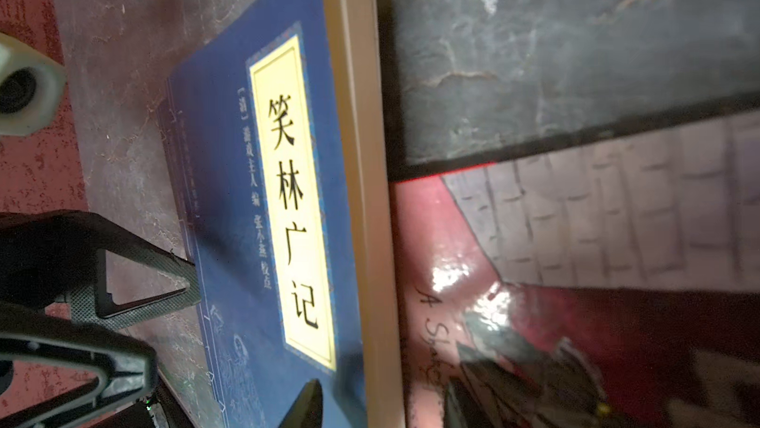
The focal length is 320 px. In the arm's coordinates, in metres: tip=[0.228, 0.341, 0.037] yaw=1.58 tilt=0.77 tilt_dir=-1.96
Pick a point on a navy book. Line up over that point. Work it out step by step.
Navy book: at (245, 238)
Going straight down, the gripper lands at: (374, 400)
Error right in the picture: about -0.067 m
Error up in the picture: about 0.036 m
Picture right, in the arm's axes = (cos(yaw), sin(yaw)) = (cos(1.58), sin(1.58)) = (-0.009, 1.000)
Picture up, in the arm's axes = (-sin(yaw), cos(yaw)) = (-1.000, -0.009)
Move = error right * picture right + error up * picture up = -0.067 * (-0.009, 1.000) + 0.036 * (-1.000, -0.009) = (-0.035, -0.067) m
New position = tip + move = (0.228, 0.341) + (-0.035, -0.067) = (0.193, 0.274) m
Length of the move = sqrt((-0.035)^2 + (-0.067)^2) = 0.076 m
Lined up before moving (within 0.02 m)? 0.076 >= 0.02, so no
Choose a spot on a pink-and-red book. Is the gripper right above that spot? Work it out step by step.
Pink-and-red book: at (542, 336)
Going straight down, the gripper lands at: (374, 400)
Error right in the picture: about 0.038 m
Error up in the picture: about 0.027 m
Picture right, in the arm's axes = (cos(yaw), sin(yaw)) = (cos(1.58), sin(1.58)) = (-0.009, 1.000)
Picture up, in the arm's axes = (-sin(yaw), cos(yaw)) = (-1.000, -0.009)
Move = error right * picture right + error up * picture up = 0.038 * (-0.009, 1.000) + 0.027 * (-1.000, -0.009) = (-0.027, 0.038) m
New position = tip + move = (0.228, 0.341) + (-0.027, 0.038) = (0.201, 0.379) m
Length of the move = sqrt((-0.027)^2 + 0.038^2) = 0.047 m
Lined up (within 0.02 m)? 0.047 >= 0.02, so no
